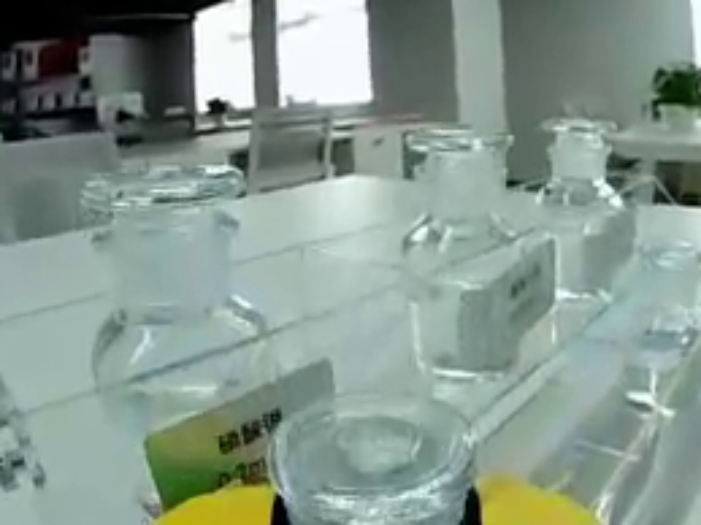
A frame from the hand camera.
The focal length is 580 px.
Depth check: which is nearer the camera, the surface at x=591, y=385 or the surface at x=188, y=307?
surface at x=188, y=307

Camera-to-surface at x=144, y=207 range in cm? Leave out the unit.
11.3

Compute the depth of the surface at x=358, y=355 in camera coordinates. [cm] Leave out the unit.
15.3

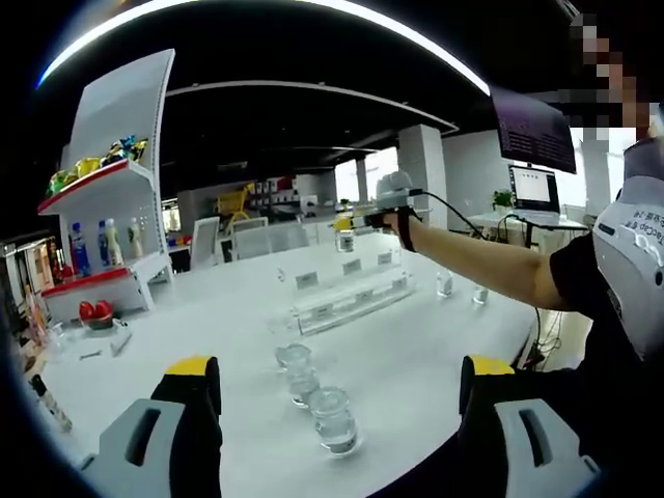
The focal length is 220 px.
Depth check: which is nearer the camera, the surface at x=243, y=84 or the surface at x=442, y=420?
surface at x=442, y=420

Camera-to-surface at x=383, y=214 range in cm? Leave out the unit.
43.3

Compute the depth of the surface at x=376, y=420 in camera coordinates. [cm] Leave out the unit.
21.9

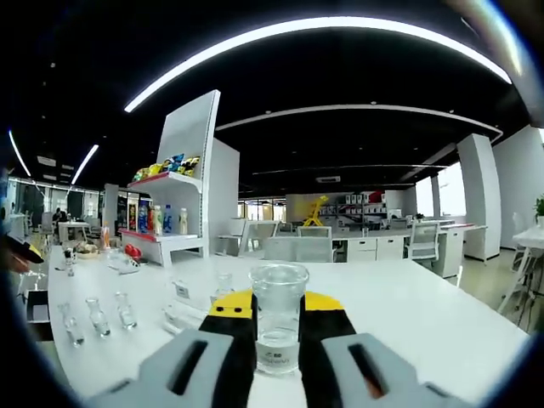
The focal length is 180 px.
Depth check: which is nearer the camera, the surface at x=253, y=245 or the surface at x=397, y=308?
surface at x=397, y=308

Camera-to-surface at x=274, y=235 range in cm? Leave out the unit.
181.3

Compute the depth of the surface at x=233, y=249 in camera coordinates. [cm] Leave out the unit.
287.4

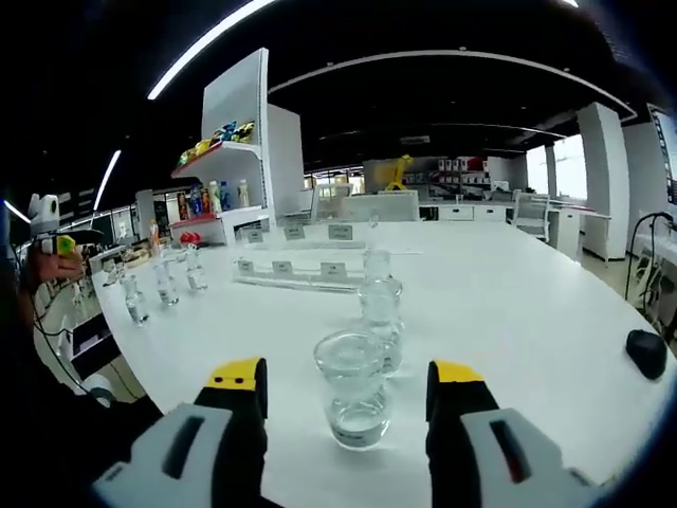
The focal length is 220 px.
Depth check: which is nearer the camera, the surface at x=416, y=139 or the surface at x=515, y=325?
surface at x=515, y=325

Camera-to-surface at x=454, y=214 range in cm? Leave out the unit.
222.0

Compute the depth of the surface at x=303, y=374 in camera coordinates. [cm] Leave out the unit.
20.6

